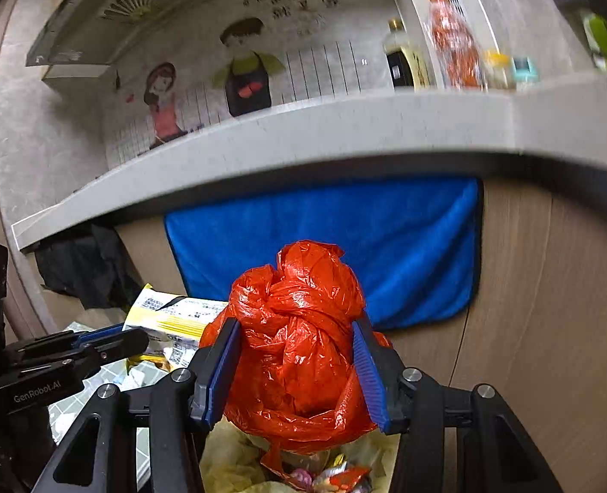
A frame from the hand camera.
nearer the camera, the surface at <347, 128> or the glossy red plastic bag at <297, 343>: The glossy red plastic bag at <297, 343>.
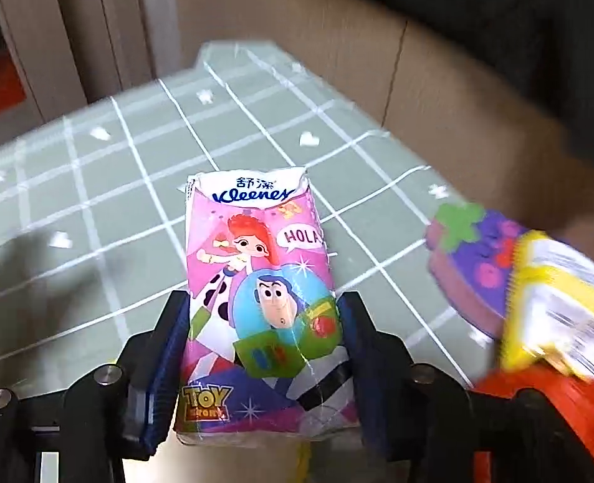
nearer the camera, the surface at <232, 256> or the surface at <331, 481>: The surface at <232, 256>.
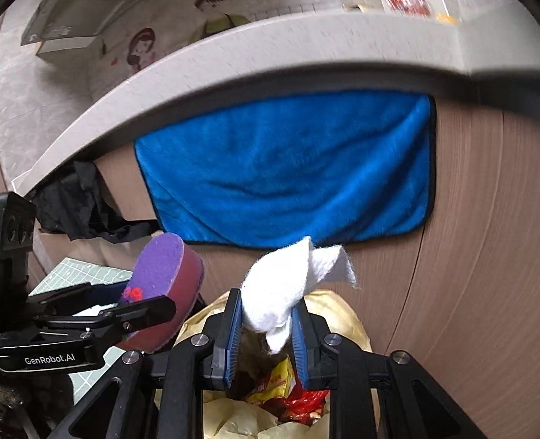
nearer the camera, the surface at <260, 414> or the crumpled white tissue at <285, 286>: The crumpled white tissue at <285, 286>.
